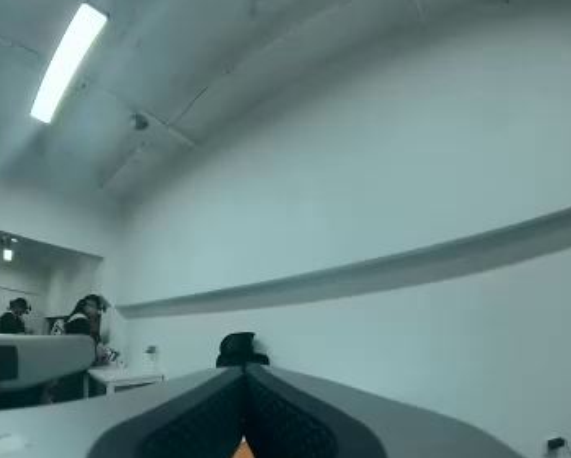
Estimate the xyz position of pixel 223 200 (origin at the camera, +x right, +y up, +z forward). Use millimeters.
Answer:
(-514, 245, 2018)

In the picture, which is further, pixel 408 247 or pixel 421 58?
pixel 421 58

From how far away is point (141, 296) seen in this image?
7.369 feet

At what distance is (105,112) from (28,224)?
5.073 feet

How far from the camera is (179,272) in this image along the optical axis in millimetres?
2038

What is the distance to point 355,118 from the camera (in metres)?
1.611

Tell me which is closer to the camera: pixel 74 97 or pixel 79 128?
pixel 74 97

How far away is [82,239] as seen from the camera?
245.0cm

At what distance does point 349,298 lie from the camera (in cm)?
141.5

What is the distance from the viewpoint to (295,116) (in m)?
1.901

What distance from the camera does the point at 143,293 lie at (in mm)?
2248

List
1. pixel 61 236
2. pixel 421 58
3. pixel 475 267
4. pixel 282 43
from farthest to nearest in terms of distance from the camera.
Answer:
1. pixel 61 236
2. pixel 282 43
3. pixel 421 58
4. pixel 475 267

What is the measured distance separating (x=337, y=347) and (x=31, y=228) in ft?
10.700

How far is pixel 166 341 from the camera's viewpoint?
204.8cm

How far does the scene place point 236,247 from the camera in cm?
178.1

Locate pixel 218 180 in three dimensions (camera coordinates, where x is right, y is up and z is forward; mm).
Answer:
(-589, 438, 2136)

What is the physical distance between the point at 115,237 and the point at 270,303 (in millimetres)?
2524

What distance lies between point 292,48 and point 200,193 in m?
1.468

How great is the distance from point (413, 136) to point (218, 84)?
158.7cm

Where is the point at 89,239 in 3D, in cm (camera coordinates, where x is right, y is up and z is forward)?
(-245.0, -9.3, 252.8)

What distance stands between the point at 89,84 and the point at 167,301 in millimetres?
2200

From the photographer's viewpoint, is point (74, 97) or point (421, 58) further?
point (74, 97)

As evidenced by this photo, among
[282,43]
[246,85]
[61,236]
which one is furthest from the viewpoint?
[61,236]
